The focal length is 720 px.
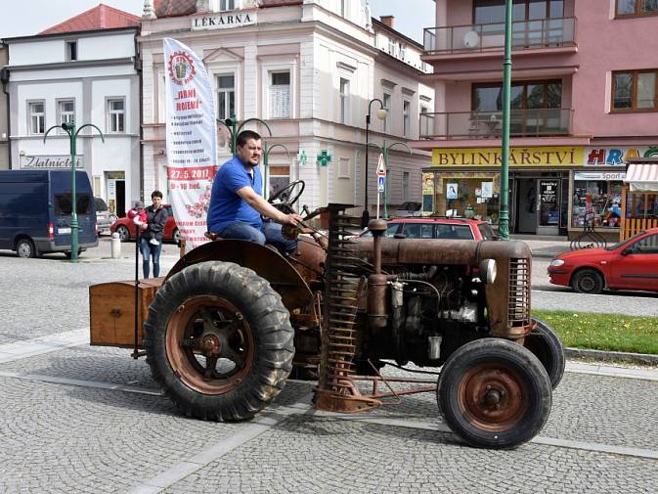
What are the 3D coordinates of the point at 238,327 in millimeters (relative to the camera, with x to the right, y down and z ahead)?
(-710, 627, 5626)

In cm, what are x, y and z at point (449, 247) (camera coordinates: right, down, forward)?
(92, 0, 545)

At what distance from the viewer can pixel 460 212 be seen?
30.6 m

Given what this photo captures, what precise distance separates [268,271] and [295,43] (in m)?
30.5

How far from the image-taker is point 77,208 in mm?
21554

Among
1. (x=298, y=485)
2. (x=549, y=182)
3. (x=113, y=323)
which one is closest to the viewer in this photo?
(x=298, y=485)

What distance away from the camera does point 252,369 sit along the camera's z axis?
210 inches

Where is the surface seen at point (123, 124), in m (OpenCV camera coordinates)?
(-11.03, -6.57, 38.80)

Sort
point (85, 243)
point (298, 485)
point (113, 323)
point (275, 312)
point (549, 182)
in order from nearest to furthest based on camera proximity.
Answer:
point (298, 485) < point (275, 312) < point (113, 323) < point (85, 243) < point (549, 182)

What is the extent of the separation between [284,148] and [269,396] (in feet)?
101

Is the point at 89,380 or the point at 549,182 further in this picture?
the point at 549,182

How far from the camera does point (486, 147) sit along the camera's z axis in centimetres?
2990

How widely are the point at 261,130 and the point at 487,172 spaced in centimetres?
1202

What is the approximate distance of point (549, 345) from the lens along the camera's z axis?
238 inches

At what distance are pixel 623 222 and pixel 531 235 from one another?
8.04 m

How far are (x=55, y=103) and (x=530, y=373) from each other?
129ft

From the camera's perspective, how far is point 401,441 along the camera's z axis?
5115mm

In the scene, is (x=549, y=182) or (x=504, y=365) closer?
(x=504, y=365)

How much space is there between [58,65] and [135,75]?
464 cm

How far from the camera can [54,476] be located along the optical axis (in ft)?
14.2

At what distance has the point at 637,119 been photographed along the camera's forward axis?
27720 millimetres

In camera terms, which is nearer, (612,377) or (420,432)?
(420,432)

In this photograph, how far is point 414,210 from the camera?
3645 cm
